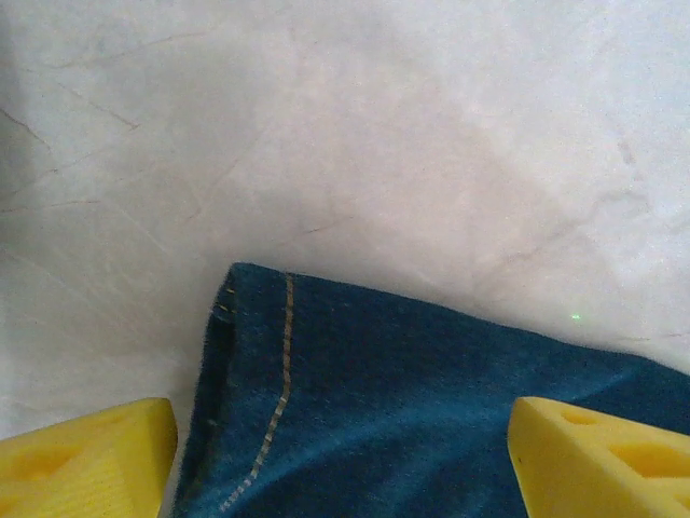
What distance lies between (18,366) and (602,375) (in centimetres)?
18.4

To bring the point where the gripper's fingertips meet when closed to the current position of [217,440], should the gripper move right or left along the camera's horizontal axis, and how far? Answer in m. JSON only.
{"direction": "left", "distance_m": 0.030}

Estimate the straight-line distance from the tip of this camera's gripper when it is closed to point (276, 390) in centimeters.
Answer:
2.2

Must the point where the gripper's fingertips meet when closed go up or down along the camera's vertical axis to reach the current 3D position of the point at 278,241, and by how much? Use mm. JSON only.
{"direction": "up", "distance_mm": 40}

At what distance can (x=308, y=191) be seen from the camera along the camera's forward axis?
0.106 m

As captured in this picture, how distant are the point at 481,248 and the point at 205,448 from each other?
95 mm

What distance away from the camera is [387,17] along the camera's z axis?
0.322 ft

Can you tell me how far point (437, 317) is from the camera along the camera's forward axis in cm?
12.7

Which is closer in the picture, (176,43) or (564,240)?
(176,43)

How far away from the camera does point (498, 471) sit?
0.150 metres

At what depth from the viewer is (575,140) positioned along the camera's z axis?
127 mm

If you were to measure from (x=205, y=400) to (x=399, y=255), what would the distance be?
0.211 ft

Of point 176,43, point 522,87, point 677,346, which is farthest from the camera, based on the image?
point 677,346

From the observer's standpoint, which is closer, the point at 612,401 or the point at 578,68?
the point at 578,68

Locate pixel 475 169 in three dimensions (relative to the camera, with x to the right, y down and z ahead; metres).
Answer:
(0.039, -0.026, 0.119)

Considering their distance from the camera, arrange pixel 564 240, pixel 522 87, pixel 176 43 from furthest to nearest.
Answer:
pixel 564 240 > pixel 522 87 > pixel 176 43

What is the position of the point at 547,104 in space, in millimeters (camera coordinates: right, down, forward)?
(59, -45, 120)

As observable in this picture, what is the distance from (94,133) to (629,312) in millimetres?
186

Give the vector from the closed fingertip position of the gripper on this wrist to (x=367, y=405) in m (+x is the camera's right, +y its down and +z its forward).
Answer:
(0.007, 0.005, 0.025)

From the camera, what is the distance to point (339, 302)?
4.54 inches

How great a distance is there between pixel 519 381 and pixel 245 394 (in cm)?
9.1

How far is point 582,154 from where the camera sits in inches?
5.11

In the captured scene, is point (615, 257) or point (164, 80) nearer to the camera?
point (164, 80)

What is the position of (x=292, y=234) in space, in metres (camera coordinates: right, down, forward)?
(-0.012, -0.007, 0.108)

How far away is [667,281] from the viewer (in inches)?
6.44

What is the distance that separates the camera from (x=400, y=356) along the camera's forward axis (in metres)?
0.121
